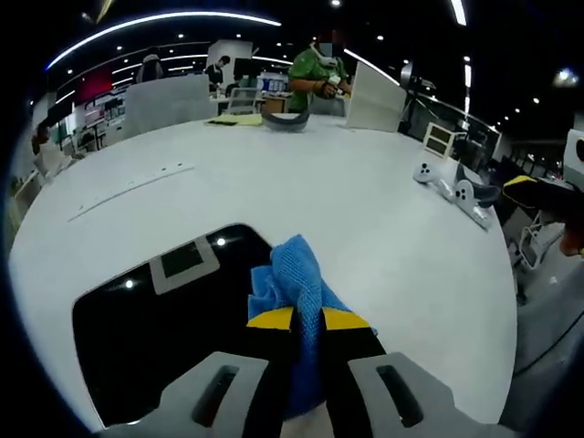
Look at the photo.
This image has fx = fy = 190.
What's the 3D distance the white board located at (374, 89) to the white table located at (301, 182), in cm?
91.8 cm
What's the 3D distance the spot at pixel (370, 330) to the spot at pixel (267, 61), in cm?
632.7 cm
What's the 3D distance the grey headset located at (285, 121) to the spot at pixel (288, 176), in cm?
35.5 cm
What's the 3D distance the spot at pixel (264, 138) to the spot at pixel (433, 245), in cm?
47.6 cm
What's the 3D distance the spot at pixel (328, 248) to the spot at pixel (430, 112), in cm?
679.5 cm
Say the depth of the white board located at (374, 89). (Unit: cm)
80.9 cm
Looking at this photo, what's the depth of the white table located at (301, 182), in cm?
29.8 cm
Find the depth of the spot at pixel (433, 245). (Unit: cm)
22.2 cm
